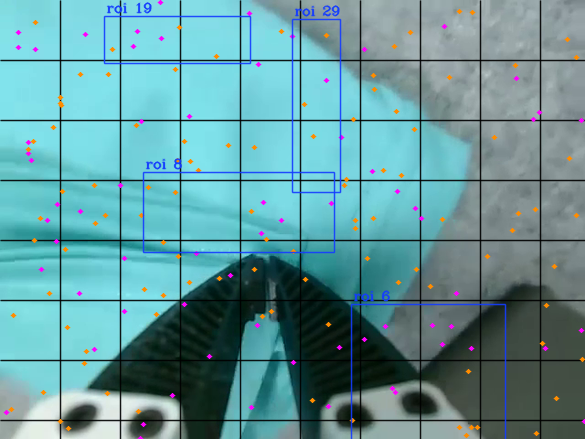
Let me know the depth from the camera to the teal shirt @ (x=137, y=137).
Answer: Approximately 116 mm.
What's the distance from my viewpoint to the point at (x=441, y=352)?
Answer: Approximately 145 mm.
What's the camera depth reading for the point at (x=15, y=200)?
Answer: Approximately 122 mm.
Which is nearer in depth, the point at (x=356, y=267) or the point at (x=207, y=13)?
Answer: The point at (x=207, y=13).
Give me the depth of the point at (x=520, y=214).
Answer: Approximately 129 mm.
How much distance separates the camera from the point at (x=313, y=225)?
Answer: Approximately 123 mm.
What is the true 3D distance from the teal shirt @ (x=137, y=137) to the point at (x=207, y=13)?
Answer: Approximately 38 mm.
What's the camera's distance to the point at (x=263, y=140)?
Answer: Approximately 115 mm.
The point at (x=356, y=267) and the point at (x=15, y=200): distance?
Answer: Approximately 103 mm.
